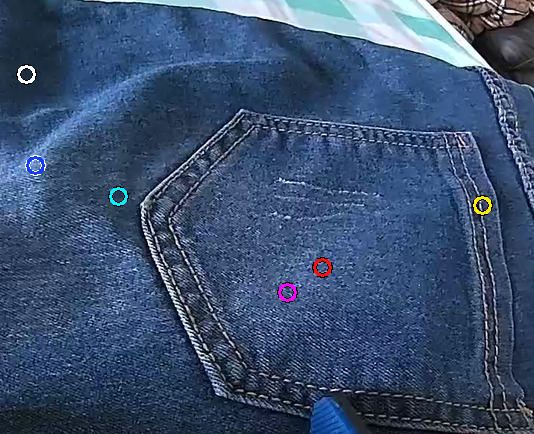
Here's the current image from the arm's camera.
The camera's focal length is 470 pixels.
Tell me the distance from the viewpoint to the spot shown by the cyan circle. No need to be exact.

148 mm.

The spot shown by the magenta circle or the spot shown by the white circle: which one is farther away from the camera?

The spot shown by the white circle.

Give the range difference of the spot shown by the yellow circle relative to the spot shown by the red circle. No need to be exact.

32 mm.

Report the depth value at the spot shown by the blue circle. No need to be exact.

148 mm.

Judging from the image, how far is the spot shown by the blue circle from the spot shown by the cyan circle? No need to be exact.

33 mm.

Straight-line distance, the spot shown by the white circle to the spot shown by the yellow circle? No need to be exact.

202 mm.

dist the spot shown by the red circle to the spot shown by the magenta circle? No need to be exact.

16 mm.

